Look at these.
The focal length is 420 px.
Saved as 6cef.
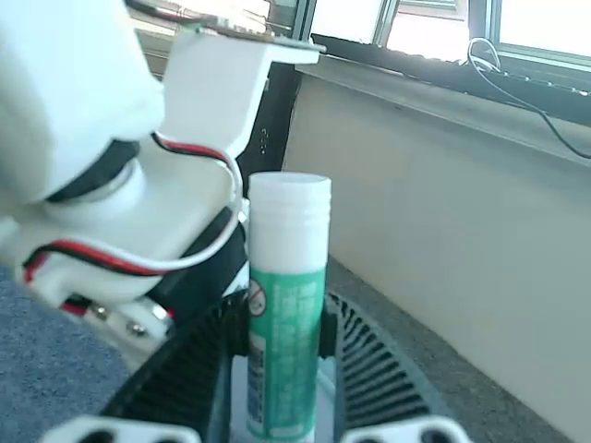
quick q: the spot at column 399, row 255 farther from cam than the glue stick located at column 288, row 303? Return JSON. {"result": true}
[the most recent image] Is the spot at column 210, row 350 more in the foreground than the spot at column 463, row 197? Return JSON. {"result": true}
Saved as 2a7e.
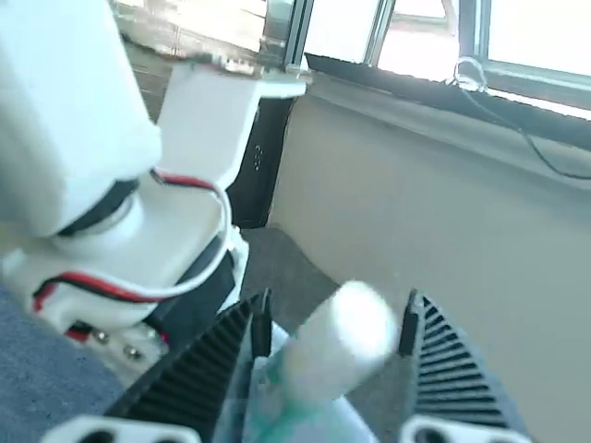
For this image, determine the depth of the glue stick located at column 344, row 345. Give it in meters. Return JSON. {"result_m": 0.111}
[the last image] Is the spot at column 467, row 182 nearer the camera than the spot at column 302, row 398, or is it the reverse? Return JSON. {"result": "spot at column 302, row 398"}
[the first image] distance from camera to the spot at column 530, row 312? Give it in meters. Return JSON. {"result_m": 0.416}
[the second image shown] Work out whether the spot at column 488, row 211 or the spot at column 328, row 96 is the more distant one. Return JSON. {"result": "spot at column 328, row 96"}
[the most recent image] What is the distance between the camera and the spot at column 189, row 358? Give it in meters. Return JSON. {"result_m": 0.094}
